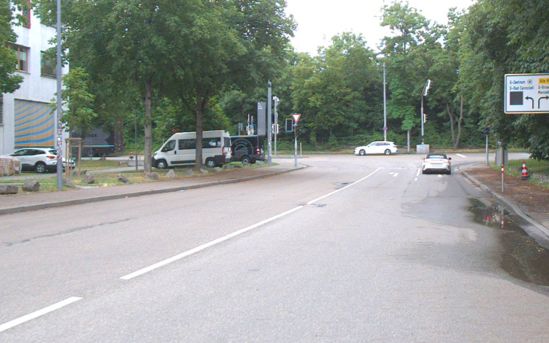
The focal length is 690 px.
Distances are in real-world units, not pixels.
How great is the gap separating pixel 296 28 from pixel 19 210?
27257 mm

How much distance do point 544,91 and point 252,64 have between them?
19727mm

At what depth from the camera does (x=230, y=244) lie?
38.5ft

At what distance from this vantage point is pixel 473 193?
86.3ft

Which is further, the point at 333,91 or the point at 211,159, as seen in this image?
the point at 333,91

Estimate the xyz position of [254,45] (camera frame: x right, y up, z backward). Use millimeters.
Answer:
(-1188, 7168, -41150)

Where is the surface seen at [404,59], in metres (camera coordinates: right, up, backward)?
(14.96, 12.28, -78.64)

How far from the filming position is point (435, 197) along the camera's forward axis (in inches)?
966

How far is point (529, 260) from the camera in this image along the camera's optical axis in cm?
2936

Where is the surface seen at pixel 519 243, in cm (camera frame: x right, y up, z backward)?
(1267, -357, -3506)

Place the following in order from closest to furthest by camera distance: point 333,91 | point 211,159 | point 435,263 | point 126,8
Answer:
point 435,263, point 126,8, point 211,159, point 333,91

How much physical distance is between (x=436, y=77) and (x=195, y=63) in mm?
47982

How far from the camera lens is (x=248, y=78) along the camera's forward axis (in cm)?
4248

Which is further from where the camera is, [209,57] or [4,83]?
[4,83]

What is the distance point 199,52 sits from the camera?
33228 millimetres

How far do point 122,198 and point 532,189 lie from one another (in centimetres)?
1511

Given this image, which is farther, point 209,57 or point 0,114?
point 0,114

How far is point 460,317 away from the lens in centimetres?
668

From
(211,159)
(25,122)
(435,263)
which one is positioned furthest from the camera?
(25,122)

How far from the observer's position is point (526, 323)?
6514 millimetres

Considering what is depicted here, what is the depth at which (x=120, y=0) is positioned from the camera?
100ft

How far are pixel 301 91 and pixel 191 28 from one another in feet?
154

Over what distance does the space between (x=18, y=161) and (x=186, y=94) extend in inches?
425
